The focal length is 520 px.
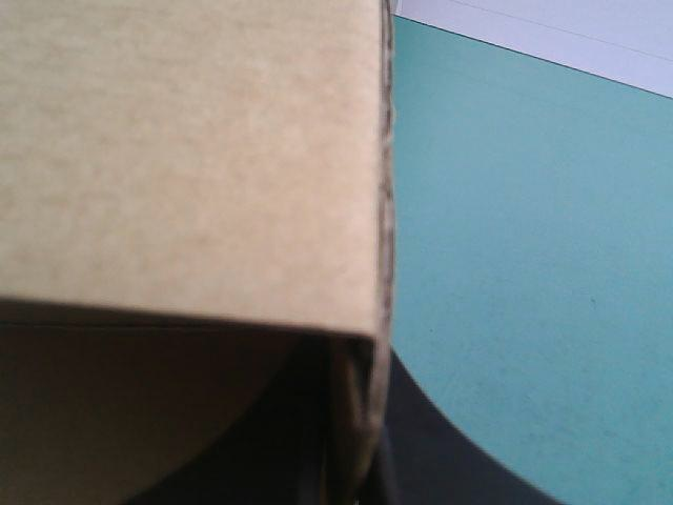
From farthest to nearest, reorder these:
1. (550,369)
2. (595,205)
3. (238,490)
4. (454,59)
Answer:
(454,59) → (595,205) → (550,369) → (238,490)

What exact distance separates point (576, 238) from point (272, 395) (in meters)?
0.24

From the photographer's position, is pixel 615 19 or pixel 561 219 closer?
pixel 561 219

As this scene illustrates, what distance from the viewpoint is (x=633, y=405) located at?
0.761 feet

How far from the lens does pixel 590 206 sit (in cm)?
29.7

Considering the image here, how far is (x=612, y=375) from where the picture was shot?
0.24 m

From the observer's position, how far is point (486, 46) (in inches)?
14.99

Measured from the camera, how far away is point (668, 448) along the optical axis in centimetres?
22.2

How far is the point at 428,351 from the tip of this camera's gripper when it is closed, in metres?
0.12

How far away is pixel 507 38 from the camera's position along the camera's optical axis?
390mm

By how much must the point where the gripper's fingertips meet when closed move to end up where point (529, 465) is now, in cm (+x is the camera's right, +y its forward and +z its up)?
(7.8, 9.1, -6.4)

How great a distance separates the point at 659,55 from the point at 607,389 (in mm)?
285

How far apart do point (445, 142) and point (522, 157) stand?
0.05 meters

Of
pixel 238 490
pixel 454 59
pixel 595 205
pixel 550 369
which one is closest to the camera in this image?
pixel 238 490

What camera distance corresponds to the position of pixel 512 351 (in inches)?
9.50

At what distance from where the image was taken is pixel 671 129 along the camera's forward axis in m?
0.34

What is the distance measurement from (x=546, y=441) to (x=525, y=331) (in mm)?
49

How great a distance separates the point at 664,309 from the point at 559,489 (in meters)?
0.11

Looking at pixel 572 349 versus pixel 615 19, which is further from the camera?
pixel 615 19

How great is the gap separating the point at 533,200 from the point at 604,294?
6.3 centimetres

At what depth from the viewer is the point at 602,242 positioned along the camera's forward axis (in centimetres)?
28.3

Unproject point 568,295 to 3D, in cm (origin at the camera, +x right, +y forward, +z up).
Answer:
(11.6, 26.2, -3.3)

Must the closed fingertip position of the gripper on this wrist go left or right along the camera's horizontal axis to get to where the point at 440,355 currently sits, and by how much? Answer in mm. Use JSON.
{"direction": "right", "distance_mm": 46}

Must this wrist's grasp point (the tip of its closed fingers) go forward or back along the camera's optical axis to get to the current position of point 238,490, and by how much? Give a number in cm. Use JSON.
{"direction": "back", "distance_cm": 6.2}

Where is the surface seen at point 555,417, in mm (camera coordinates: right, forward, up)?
(95, 226, -81)

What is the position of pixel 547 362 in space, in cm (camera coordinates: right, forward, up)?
(9.7, 24.0, -6.2)
